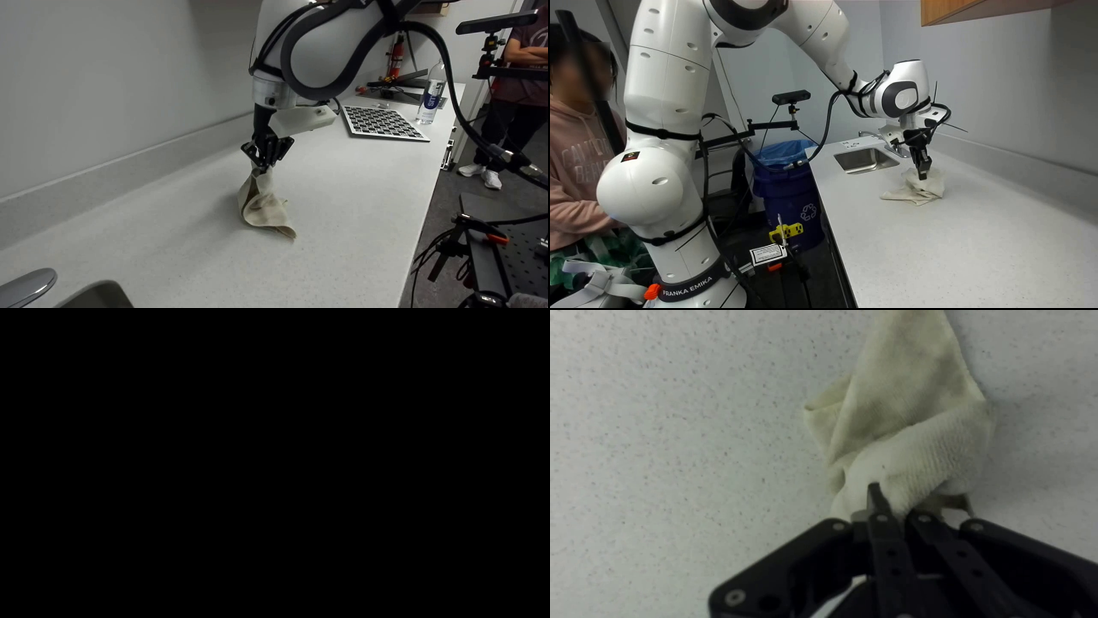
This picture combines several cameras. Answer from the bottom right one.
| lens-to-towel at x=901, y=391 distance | 19.3 cm. |
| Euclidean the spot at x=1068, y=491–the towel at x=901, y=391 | 19.3 cm. |
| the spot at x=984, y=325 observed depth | 20.8 cm. |
